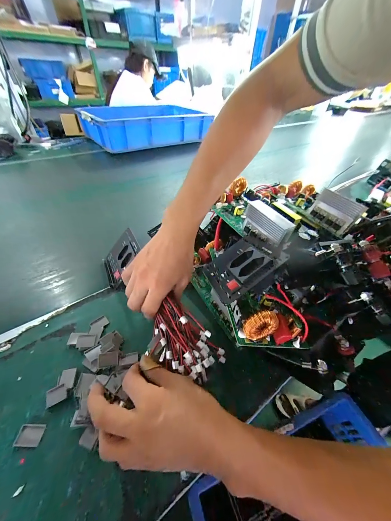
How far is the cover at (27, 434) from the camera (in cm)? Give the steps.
Edge pixels: (13, 446), (45, 425)
Real size ≈ 4.4 cm
Size in the image = √((45 − 13)² + (446 − 425)²) = 38 px
Focal length ≈ 200 px
Depth = focal length × real size / size in the image = 200 × 4.4 / 38 = 23.2 cm
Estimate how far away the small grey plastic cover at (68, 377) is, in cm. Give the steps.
Edge pixels: (69, 368), (69, 388)
Real size ≈ 2.6 cm
Size in the image = 388 − 368 = 20 px
Depth = focal length × real size / size in the image = 200 × 2.6 / 20 = 26.0 cm
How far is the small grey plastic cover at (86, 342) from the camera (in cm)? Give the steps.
Edge pixels: (76, 343), (96, 343)
Real size ≈ 2.9 cm
Size in the image = 96 − 76 = 20 px
Depth = focal length × real size / size in the image = 200 × 2.9 / 20 = 29.0 cm
